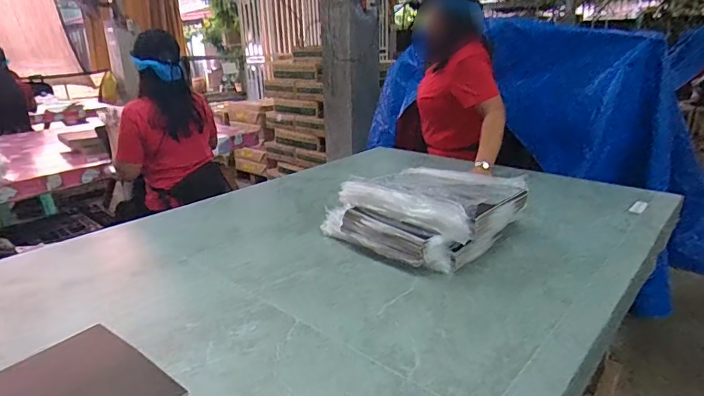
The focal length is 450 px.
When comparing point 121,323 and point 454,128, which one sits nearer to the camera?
point 121,323

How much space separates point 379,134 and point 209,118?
95.7 cm

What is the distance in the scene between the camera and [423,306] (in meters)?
0.87

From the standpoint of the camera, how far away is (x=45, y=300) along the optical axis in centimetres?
94.1

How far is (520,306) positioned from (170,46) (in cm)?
159.1

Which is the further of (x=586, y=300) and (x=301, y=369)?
(x=586, y=300)

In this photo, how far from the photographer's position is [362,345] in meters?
0.77

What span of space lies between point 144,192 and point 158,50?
62.7 centimetres

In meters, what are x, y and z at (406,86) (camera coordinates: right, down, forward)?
(0.287, -0.583, 2.353)

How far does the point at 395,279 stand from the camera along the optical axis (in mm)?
969

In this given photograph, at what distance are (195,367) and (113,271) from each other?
0.47 meters

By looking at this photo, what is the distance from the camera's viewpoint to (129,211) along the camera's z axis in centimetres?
207.2

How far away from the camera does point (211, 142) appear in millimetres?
2127

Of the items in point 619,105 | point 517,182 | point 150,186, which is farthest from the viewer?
point 150,186

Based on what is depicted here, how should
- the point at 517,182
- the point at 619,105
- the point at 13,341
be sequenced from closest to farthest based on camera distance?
1. the point at 13,341
2. the point at 517,182
3. the point at 619,105

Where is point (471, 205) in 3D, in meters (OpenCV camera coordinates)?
(0.257, 0.015, 0.959)

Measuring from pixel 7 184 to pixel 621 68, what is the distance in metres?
2.71

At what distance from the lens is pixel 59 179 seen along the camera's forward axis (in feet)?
6.47

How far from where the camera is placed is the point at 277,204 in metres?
1.53

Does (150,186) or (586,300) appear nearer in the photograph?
(586,300)

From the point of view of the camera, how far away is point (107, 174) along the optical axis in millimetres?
2096

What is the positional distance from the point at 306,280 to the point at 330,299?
10.4 centimetres

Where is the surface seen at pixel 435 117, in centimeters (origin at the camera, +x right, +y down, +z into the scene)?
(37.2, -35.9, 200.5)
